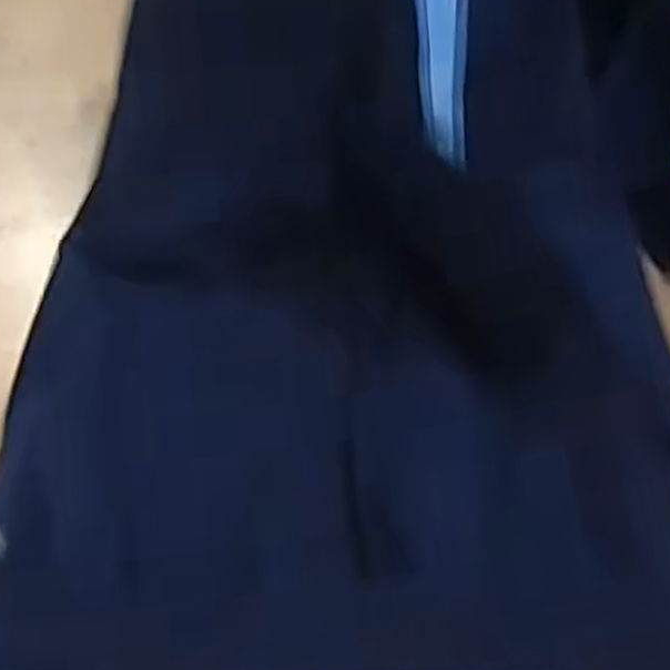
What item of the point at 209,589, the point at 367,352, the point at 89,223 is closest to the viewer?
the point at 209,589

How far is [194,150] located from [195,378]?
4.75 inches

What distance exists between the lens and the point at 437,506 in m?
0.393

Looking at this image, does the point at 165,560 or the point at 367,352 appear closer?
the point at 165,560

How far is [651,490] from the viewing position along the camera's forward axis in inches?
14.20

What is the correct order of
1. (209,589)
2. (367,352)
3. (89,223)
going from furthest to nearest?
(89,223) > (367,352) > (209,589)

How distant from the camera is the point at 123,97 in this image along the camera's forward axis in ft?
1.577

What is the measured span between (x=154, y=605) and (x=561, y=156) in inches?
13.82

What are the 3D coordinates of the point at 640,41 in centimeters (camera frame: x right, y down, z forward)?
(17.2, -16.5, 49.8)

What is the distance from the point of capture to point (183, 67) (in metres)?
0.453

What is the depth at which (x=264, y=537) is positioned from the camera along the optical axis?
0.391 meters

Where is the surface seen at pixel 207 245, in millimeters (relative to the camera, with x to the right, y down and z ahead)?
(-68, -48, 470)

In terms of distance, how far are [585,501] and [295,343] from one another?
17.1cm

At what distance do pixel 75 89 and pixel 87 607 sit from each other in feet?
1.168

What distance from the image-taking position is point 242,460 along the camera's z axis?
42.1 centimetres

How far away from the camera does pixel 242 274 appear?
47.2cm

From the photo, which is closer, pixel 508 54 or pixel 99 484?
pixel 99 484

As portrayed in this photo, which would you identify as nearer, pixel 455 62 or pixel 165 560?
pixel 165 560

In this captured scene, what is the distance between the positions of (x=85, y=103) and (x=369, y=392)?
0.280 metres

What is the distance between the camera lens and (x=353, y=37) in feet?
1.520

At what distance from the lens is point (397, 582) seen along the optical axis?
0.373 m

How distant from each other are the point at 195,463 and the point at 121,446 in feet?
0.118

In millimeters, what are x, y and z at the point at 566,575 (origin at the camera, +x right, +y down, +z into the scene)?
(96, 99, 354)
